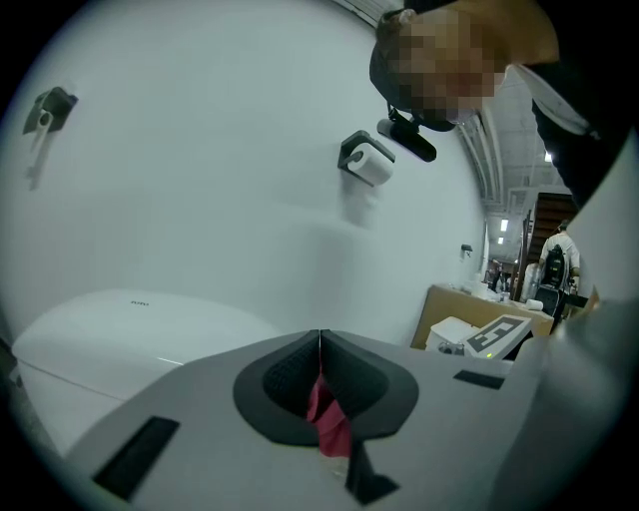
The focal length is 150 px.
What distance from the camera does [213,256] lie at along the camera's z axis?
1.011 feet

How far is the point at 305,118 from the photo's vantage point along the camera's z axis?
1.166 feet

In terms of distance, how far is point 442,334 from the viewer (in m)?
0.472

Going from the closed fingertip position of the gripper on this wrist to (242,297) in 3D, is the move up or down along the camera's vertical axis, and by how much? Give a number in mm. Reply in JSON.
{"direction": "down", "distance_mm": 51}

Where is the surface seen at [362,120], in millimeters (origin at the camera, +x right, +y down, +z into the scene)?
(176, -526, 451)

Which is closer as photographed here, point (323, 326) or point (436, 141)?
point (323, 326)

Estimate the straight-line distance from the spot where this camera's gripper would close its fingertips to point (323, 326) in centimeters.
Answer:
41.2

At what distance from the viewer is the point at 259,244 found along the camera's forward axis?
356 mm

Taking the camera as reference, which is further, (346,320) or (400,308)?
(400,308)

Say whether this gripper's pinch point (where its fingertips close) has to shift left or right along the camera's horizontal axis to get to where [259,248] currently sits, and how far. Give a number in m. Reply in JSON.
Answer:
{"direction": "left", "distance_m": 0.150}

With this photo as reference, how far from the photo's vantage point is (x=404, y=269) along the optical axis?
67.1cm

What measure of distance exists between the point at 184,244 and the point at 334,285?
42.8cm

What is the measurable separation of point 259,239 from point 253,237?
1.5 centimetres

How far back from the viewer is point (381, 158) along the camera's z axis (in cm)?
35.3

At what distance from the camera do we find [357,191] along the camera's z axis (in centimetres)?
47.7

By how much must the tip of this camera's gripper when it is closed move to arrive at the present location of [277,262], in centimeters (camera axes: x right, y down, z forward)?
(-11.2, -3.6, 27.3)

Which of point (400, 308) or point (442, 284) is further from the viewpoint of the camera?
point (442, 284)

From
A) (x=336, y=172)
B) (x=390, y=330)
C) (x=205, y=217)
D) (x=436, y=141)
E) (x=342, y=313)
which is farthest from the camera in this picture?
(x=436, y=141)

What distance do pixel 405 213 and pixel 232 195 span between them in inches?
26.95

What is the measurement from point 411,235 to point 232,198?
75.3 cm

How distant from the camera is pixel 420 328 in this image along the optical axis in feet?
2.758

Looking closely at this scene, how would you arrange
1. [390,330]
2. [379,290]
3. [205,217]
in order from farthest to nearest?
1. [390,330]
2. [379,290]
3. [205,217]

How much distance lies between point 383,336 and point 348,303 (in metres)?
0.357

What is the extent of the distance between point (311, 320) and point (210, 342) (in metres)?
0.297

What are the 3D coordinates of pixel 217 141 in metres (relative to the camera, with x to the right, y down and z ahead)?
(-0.238, -0.275, 0.267)

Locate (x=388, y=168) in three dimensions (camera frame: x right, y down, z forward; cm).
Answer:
(20.4, -25.2, 37.0)

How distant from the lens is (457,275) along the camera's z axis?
1.266 metres
